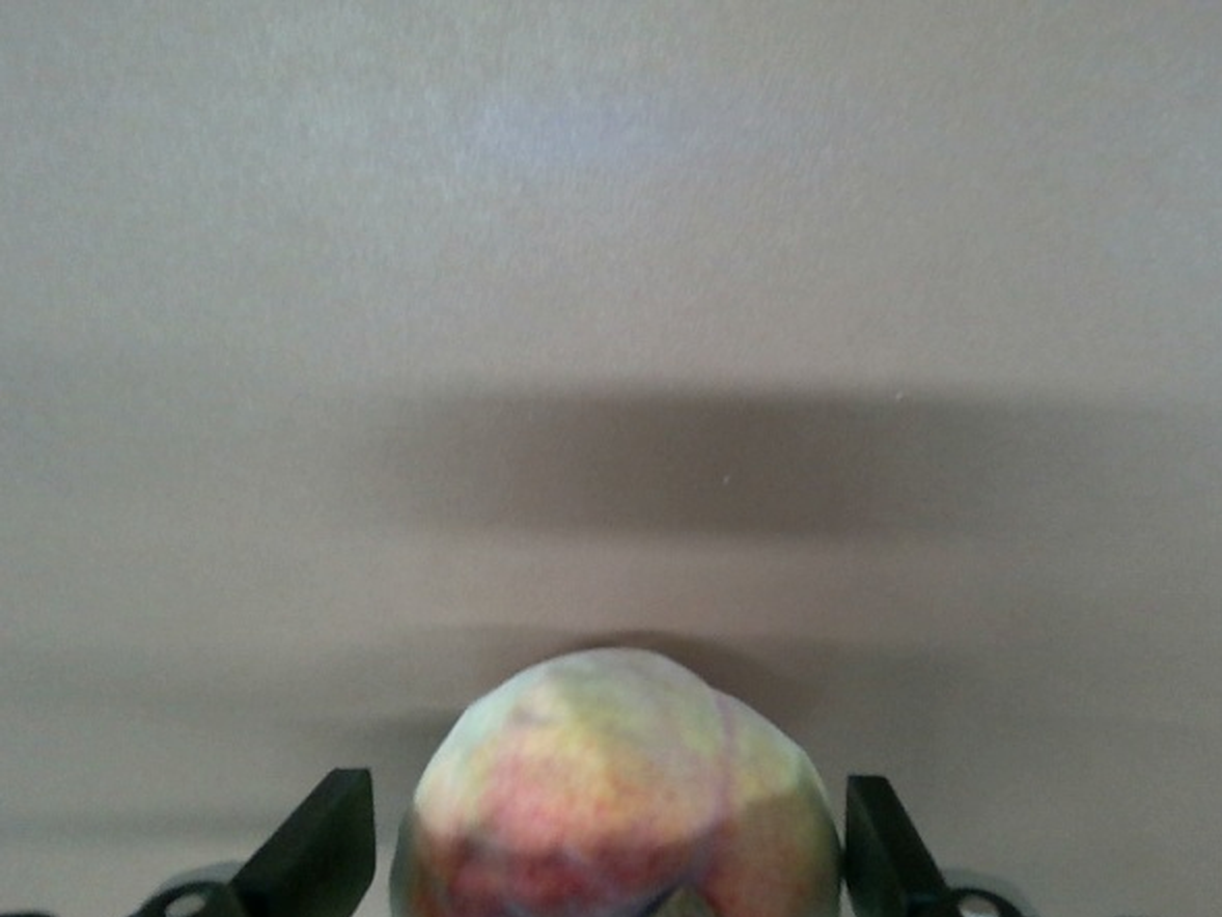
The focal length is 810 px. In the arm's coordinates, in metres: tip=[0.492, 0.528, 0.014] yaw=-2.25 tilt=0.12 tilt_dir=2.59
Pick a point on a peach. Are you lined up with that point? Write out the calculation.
Peach: pixel (606, 783)
Where the gripper would land: (616, 793)
Gap right in the picture ~ 0.001 m
Gap up in the picture ~ 0.025 m
Picture right, in the arm's axes = (cos(yaw), sin(yaw)) = (cos(-2.25), sin(-2.25)) = (-0.628, -0.778)
Picture up, in the arm's axes = (-sin(yaw), cos(yaw)) = (0.778, -0.628)
Move = gap right * picture right + gap up * picture up = 0.001 * (-0.628, -0.778) + 0.025 * (0.778, -0.628) = (0.019, -0.016) m
Goal = tip + move = (0.492, 0.528) + (0.019, -0.016) = (0.511, 0.512) m
Distance to move = sqrt(0.019**2 + (-0.016)**2) = 0.025 m
Lined up (within 0.02 m)? 0.025 >= 0.02, so no
